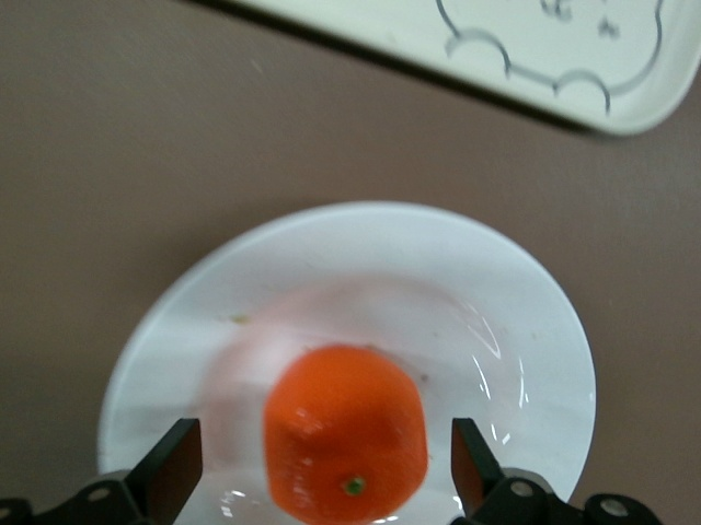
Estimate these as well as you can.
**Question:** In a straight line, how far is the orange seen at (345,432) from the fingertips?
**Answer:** 0.9 cm

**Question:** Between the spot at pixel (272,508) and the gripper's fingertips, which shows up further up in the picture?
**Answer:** The gripper's fingertips

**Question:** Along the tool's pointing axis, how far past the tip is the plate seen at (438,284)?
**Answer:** 3.2 cm

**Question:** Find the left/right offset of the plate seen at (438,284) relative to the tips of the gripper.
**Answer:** Right: 4.8 cm

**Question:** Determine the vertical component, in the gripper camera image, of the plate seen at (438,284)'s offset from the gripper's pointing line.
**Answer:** Up: 5.2 cm

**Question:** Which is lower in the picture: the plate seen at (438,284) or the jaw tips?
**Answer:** The jaw tips

